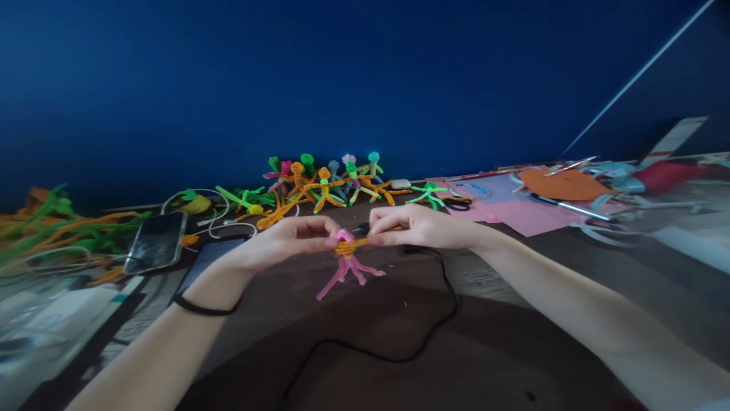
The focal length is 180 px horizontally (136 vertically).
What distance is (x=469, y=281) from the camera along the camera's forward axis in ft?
0.872

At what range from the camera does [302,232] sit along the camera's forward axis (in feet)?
0.659

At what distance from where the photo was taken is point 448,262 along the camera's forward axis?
294 millimetres

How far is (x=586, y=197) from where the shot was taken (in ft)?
1.338

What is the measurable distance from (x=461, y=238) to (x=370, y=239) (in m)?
0.086

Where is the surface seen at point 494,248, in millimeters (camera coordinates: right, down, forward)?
(130, 52, 174)

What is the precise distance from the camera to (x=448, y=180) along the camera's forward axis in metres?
0.515

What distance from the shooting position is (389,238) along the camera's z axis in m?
0.186

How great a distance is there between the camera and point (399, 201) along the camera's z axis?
451 millimetres

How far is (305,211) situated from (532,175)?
588 millimetres

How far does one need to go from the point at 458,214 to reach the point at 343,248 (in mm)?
318

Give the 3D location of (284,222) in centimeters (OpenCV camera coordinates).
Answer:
(-7.8, 2.1, 19.0)

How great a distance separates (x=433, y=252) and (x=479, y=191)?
0.278m

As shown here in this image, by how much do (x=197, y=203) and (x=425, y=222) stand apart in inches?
18.84

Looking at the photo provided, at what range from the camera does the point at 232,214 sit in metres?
0.428

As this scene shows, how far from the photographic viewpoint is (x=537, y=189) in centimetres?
43.3

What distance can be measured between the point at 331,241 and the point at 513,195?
1.586ft

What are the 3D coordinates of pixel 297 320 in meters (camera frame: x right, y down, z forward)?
(-0.077, 0.189, 0.228)
